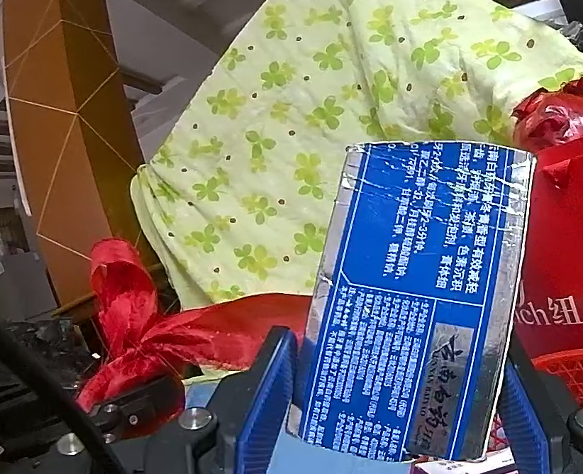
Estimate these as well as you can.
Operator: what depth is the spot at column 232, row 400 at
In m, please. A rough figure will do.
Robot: 0.09m
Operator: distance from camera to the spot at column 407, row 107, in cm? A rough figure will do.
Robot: 101cm
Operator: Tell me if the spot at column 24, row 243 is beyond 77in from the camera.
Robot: yes
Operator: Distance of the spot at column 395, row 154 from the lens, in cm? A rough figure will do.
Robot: 12cm
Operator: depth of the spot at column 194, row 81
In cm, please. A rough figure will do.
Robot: 444cm
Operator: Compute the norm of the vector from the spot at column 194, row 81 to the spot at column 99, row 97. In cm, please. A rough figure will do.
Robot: 311cm
